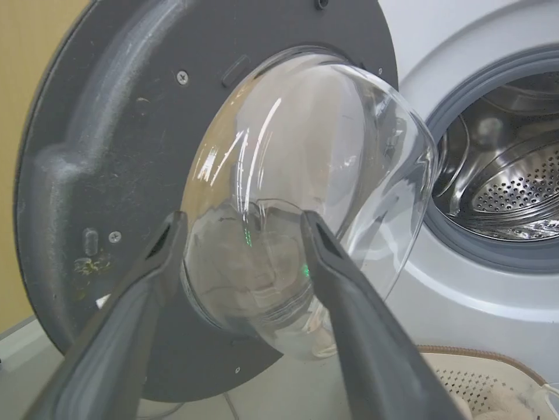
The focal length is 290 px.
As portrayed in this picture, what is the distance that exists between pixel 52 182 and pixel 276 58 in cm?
17.8

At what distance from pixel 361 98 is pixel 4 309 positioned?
813 mm

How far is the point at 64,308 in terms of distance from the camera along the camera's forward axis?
0.159m

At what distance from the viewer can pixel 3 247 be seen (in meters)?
0.533

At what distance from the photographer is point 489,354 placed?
0.556 meters

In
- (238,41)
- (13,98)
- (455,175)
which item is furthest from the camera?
(455,175)

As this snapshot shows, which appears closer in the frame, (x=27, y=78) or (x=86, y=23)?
(x=86, y=23)

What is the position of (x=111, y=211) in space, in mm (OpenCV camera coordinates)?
(-101, 1, 162)

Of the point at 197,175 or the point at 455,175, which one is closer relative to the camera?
the point at 197,175

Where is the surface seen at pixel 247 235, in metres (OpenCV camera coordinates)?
(-0.023, 0.019, 0.205)

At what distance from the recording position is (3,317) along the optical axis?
562 mm

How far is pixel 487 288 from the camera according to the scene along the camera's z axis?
539 mm

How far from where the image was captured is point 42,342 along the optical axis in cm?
66.3

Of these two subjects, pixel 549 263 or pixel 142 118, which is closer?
pixel 142 118

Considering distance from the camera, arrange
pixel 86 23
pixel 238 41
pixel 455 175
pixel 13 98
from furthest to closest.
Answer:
pixel 455 175 → pixel 13 98 → pixel 238 41 → pixel 86 23

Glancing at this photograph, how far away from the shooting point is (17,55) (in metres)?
0.461

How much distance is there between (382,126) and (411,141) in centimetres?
3.6

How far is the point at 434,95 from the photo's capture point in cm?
45.5

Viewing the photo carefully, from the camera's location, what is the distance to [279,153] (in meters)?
0.202

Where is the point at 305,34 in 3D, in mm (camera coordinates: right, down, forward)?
(22, -147, 237)

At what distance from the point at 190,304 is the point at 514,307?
58.4 centimetres

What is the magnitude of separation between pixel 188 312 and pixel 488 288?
0.550 metres

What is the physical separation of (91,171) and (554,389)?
73.6 cm
